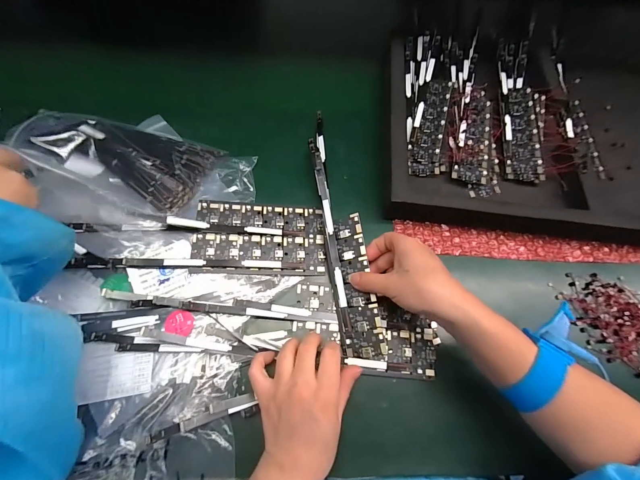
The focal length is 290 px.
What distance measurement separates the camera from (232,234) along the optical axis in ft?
0.984

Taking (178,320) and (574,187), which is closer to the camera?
(178,320)

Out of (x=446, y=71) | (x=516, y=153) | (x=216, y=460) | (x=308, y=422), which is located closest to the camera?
(x=308, y=422)

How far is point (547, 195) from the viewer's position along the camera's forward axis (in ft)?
1.081

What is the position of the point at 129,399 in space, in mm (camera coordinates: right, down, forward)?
(-153, 128, 235)

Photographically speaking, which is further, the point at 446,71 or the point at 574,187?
the point at 446,71

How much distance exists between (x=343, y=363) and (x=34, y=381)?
0.210 m

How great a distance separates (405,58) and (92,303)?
0.458 meters

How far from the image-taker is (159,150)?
32.7 centimetres

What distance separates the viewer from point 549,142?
0.359 m

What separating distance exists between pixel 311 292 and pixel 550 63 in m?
0.448

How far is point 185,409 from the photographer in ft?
0.770

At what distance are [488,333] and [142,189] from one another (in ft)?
1.088

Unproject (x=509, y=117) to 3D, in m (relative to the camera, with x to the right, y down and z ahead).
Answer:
(0.233, -0.150, 0.359)

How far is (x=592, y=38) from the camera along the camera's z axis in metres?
0.646

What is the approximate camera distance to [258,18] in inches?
33.81

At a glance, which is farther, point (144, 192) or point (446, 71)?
point (446, 71)

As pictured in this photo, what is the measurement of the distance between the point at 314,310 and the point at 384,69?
0.324 metres

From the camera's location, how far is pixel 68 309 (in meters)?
0.262

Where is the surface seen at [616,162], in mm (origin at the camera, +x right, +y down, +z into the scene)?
(371, -96, 366)

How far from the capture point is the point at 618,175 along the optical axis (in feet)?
1.183

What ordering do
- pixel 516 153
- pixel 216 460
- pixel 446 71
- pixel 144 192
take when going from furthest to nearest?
pixel 446 71, pixel 516 153, pixel 144 192, pixel 216 460

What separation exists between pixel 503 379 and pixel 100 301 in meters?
0.337
